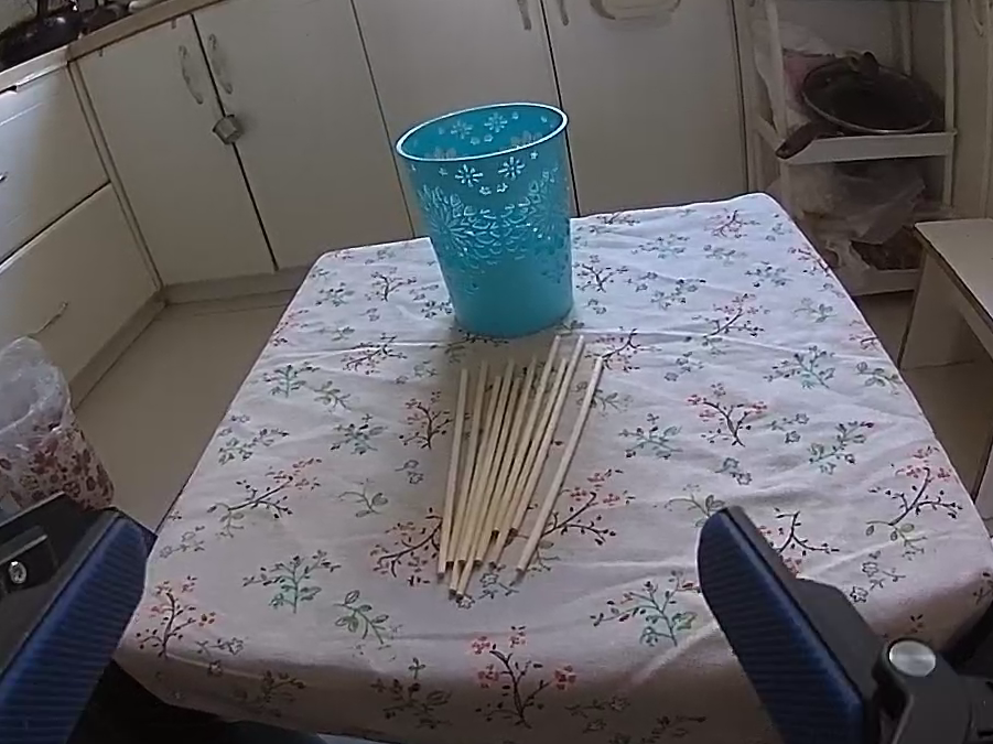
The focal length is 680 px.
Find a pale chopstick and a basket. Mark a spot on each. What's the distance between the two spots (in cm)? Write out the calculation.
Pale chopstick: at (571, 445), depth ≈ 41.1 cm
Basket: at (485, 171), depth ≈ 45.0 cm
Difference in the image plane ≈ 18.6 cm
Depth difference = 45.0 − 41.1 = 3.9 cm
Distance = √(difference in the image plane² + depth difference²) = √(18.6² + 3.9²) = 19.0 cm
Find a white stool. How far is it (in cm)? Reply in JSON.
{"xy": [986, 295], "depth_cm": 63.9}
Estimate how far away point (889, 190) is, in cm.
99.4
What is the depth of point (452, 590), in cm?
33.6
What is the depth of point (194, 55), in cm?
135.1
